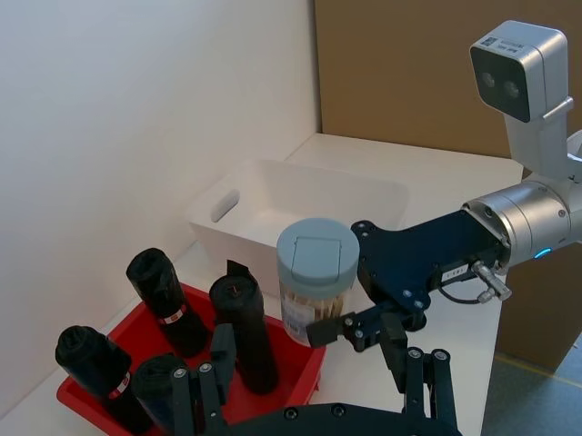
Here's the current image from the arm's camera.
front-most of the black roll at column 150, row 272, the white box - The black roll
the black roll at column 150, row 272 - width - 4 cm
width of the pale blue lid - 5 cm
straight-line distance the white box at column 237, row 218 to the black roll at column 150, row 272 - 28 cm
